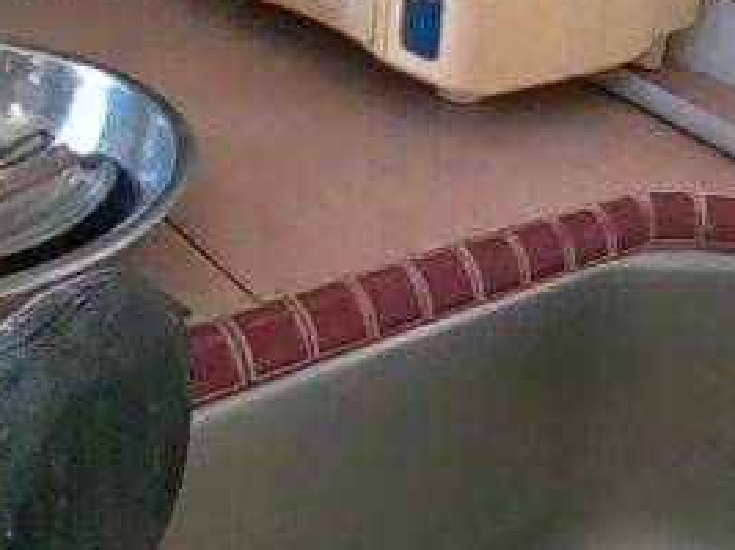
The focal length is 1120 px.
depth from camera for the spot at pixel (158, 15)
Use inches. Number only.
18
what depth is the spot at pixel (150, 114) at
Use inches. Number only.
12
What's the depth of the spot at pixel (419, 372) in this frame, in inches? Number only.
12
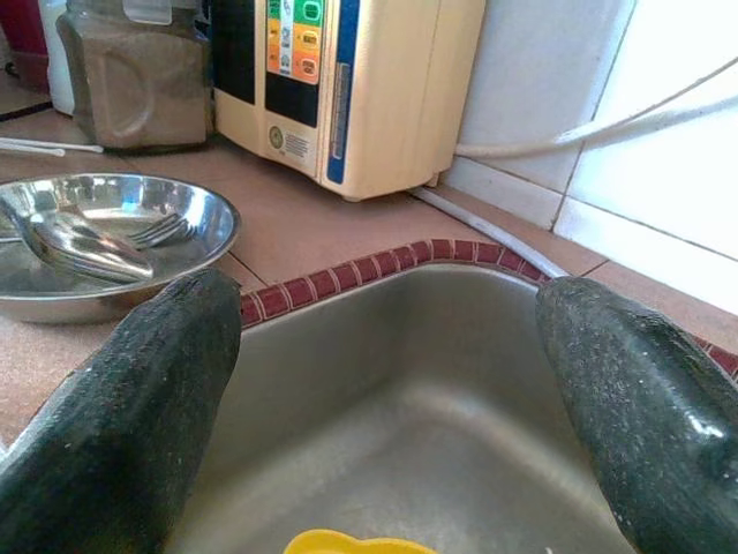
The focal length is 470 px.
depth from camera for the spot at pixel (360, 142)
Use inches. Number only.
14
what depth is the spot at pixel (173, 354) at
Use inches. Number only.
3
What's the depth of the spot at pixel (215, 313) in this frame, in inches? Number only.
3
